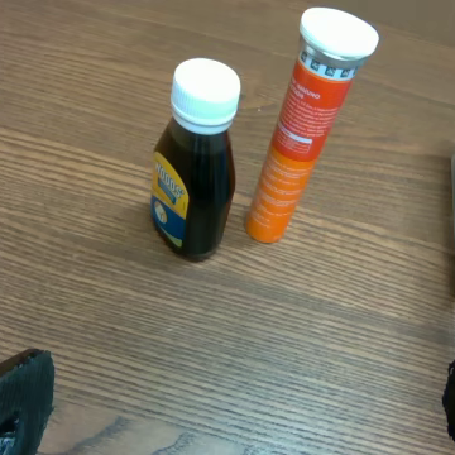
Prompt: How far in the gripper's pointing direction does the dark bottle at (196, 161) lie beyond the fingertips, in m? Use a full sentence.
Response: Moving straight along its axis, the tool tip reaches the level of the dark bottle at (196, 161) after 0.12 m.

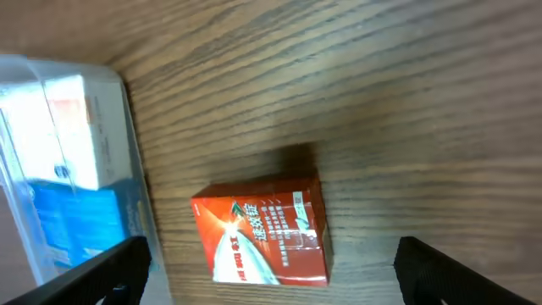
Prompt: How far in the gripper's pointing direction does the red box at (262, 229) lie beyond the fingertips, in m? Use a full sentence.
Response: Moving straight along its axis, the tool tip reaches the level of the red box at (262, 229) after 0.07 m.

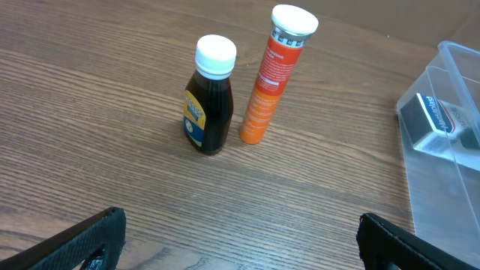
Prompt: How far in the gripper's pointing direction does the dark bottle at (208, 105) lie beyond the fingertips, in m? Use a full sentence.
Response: Moving straight along its axis, the tool tip reaches the level of the dark bottle at (208, 105) after 0.12 m.

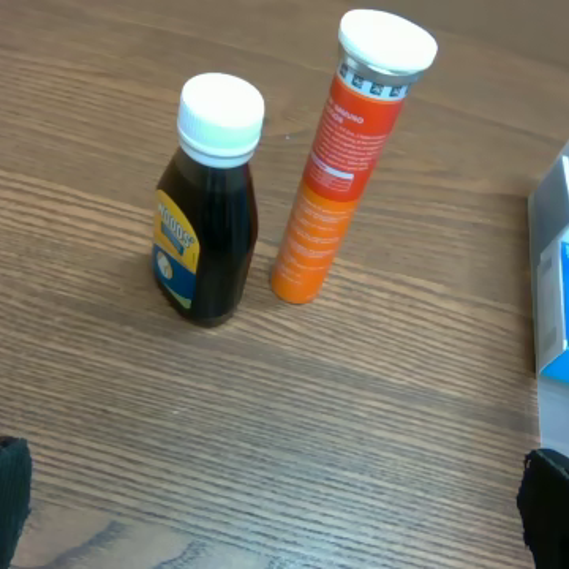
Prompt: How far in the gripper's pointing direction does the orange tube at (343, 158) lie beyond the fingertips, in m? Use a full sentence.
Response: Moving straight along its axis, the tool tip reaches the level of the orange tube at (343, 158) after 0.13 m.

